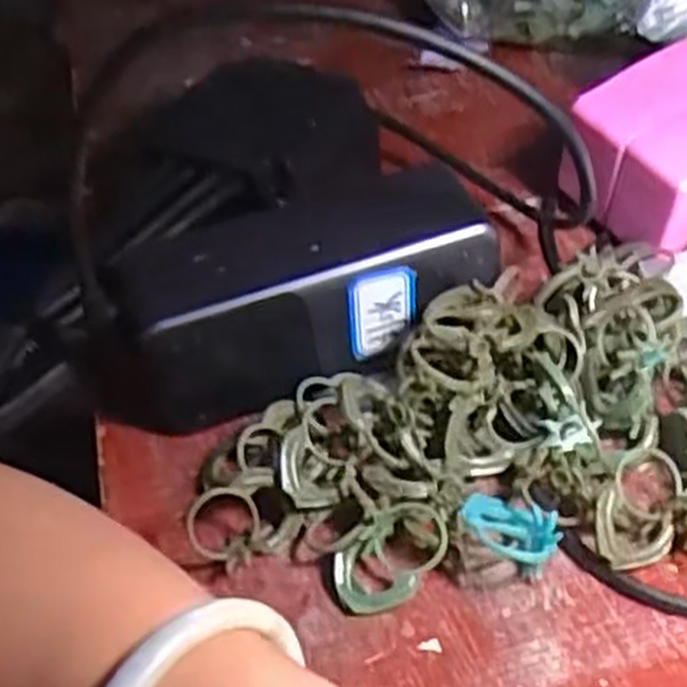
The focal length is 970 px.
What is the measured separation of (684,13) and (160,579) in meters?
0.326

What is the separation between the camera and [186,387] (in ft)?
1.112

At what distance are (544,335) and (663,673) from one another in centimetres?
11.9

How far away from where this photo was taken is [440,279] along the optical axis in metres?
0.343

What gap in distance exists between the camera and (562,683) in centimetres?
26.8

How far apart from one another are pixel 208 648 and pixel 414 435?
4.65 inches

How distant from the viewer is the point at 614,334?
326 millimetres

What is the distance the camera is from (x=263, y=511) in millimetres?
314

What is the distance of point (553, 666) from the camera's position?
272 mm

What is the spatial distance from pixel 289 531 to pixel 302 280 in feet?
0.274

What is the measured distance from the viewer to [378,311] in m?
0.345

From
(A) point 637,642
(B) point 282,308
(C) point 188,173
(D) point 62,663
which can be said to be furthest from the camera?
(C) point 188,173

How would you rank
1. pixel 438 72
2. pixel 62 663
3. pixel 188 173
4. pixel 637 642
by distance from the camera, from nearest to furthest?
pixel 62 663, pixel 637 642, pixel 188 173, pixel 438 72

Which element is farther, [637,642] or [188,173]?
[188,173]

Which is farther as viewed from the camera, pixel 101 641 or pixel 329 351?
pixel 329 351

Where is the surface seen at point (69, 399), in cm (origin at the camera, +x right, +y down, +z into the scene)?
(-9.6, 2.0, 35.1)

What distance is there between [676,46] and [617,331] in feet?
0.481

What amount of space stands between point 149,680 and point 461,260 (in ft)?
0.604

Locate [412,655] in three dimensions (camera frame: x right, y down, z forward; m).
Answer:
(0.020, 0.094, 0.283)

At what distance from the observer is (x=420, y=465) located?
0.315 metres

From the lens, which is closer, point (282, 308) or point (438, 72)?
point (282, 308)

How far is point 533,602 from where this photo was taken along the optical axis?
288mm

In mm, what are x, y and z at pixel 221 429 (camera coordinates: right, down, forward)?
(-44, 32, 355)
